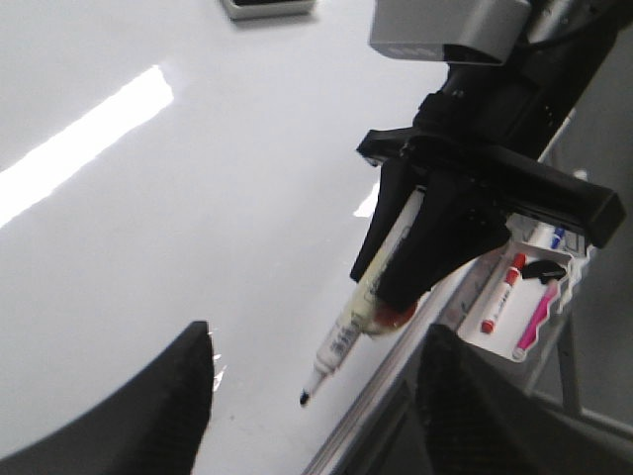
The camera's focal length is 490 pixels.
closest between pixel (177, 410) and pixel (276, 428): Pixel (177, 410)
pixel (445, 443) camera depth: 91 millimetres
viewer distance to pixel (195, 408): 93 millimetres
line length pixel (276, 428) to pixel (445, 443): 315 millimetres
3D dist pixel (38, 207) to pixel (528, 356): 526 millimetres
estimated depth of pixel (137, 19): 488 millimetres
